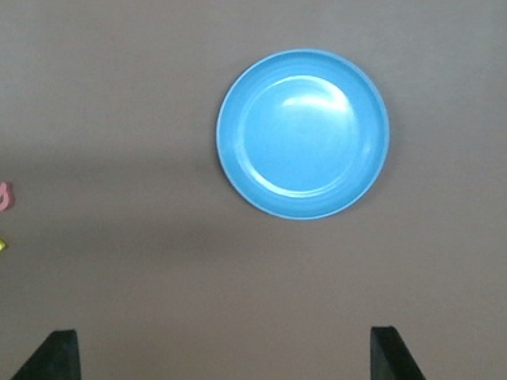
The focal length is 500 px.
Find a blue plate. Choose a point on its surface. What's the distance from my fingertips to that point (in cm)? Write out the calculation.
Where the fingertips would meet: at (226, 334), depth ≈ 16.4 cm
Blue plate: at (304, 136), depth ≈ 59.2 cm
Ahead = object depth − fingertip depth = 59.2 − 16.4 = 42.8 cm
Right of the fingertips ≈ 6.5 cm
Down from the fingertips ≈ -8.1 cm
Distance = √(ahead² + right² + down²) = √(42.8² + 6.5² + (-8.1)²) = 44.0 cm
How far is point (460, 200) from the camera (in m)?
0.595
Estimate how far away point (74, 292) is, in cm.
62.8
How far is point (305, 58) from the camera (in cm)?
57.3
